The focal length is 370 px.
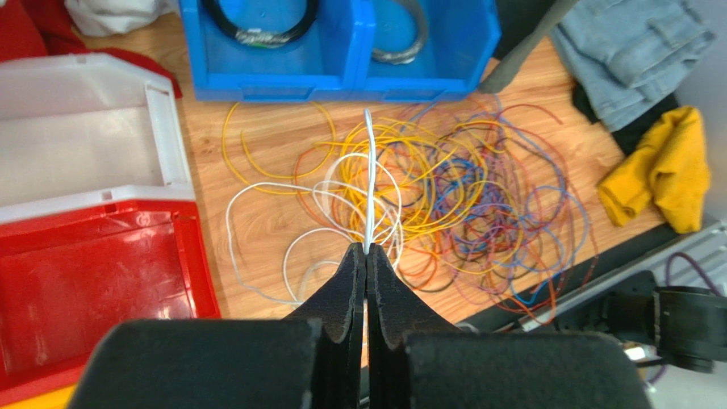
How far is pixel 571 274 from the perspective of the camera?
511mm

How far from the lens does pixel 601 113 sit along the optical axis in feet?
1.791

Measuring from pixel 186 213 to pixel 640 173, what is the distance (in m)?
0.624

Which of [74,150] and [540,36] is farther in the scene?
[540,36]

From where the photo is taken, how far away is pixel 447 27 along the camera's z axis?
452 mm

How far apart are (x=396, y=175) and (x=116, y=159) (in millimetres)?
292

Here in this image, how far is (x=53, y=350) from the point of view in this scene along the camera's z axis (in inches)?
12.39

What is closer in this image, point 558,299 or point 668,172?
point 558,299

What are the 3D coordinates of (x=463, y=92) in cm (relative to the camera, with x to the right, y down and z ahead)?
(11.3, -13.6, 43.6)

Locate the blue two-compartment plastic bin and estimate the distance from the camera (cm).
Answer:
(342, 81), 37.3 cm

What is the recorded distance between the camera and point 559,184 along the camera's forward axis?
527 mm

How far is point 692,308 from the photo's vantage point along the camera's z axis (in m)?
0.389

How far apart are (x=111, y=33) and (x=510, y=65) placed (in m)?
0.410

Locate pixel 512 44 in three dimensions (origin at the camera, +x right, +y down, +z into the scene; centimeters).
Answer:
(16.8, -19.1, 42.6)

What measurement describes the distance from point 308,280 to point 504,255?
0.252m

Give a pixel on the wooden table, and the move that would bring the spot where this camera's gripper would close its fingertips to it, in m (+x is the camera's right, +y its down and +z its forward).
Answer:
(205, 136), offset (-0.170, -0.093, 0.234)

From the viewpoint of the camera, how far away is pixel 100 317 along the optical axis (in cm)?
32.9

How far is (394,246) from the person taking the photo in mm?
429
